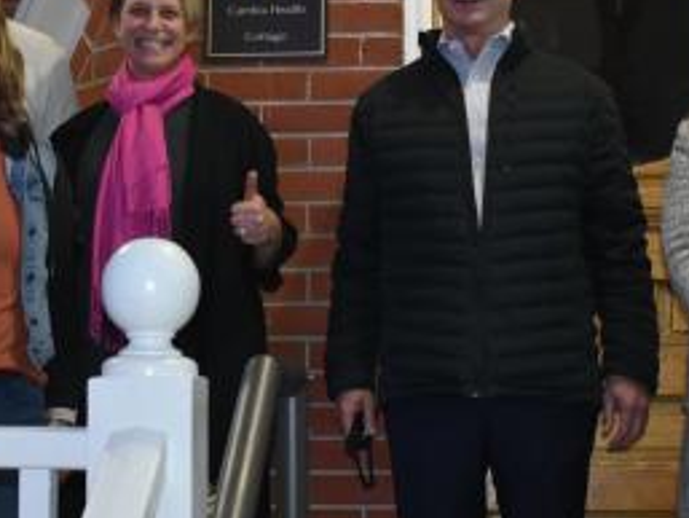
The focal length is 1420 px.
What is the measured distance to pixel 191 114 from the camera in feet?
8.37

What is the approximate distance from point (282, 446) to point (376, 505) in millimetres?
1190

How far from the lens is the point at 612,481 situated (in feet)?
10.3

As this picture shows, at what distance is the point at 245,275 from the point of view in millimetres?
2524

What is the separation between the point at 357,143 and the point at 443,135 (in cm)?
18

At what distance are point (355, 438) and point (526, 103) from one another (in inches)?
25.4

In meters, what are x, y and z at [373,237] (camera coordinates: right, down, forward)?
(0.05, -0.04, 2.51)

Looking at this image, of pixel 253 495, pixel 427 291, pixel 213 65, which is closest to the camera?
pixel 253 495

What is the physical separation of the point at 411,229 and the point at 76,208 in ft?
1.93

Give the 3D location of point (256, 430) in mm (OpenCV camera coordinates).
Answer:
(-94, 181, 1508)

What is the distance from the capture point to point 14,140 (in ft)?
7.42

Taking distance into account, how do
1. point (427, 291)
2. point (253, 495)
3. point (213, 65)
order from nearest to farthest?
point (253, 495), point (427, 291), point (213, 65)

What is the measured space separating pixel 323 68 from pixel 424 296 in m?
0.89

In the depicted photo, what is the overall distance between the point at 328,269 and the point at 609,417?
35.0 inches

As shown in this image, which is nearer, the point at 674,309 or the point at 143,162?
the point at 143,162

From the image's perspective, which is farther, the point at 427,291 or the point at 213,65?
the point at 213,65

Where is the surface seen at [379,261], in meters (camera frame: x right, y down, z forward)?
(0.06, 0.00, 2.50)

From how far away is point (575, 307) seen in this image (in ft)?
7.67

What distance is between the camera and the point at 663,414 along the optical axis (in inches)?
124

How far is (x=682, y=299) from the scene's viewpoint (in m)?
2.32

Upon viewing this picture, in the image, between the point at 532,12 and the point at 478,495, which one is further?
the point at 532,12

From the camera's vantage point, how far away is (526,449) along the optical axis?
2.31 metres

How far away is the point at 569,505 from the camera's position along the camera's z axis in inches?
92.0
